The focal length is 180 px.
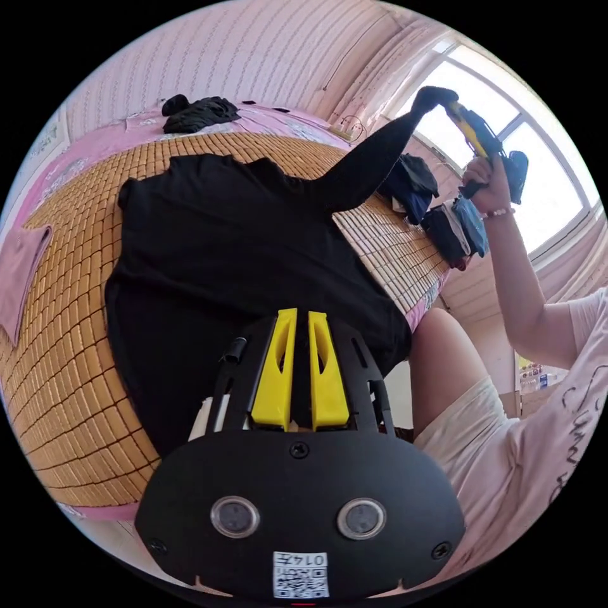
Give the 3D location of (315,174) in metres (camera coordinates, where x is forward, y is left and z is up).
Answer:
(0.462, -0.029, 0.422)

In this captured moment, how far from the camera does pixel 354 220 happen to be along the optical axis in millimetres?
425

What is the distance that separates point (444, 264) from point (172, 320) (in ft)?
2.889

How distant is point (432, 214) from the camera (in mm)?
573

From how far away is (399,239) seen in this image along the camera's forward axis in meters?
0.495

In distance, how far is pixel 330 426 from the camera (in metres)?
0.061

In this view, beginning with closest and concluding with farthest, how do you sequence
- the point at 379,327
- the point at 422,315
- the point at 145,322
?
the point at 145,322
the point at 379,327
the point at 422,315

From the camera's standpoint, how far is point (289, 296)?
0.250m

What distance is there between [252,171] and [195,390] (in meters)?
0.454

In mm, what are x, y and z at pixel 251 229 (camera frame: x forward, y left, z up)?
(276, 92, 136)

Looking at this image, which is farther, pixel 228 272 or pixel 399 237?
pixel 399 237

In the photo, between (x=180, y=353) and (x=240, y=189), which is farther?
(x=240, y=189)

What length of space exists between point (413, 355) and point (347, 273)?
10.53 inches

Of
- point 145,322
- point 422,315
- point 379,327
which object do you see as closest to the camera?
point 145,322

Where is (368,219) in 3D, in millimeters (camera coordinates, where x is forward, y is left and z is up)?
(461, -181, 263)

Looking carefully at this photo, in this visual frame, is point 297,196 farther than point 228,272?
Yes

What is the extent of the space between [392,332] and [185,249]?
1.193 feet

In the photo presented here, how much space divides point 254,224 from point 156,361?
10.13 inches

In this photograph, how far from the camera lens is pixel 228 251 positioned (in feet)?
0.800

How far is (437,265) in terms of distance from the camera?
1.847ft

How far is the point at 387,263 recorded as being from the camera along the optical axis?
0.408 m

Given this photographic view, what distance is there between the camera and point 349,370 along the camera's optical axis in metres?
0.079

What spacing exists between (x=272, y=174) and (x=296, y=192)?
0.251ft
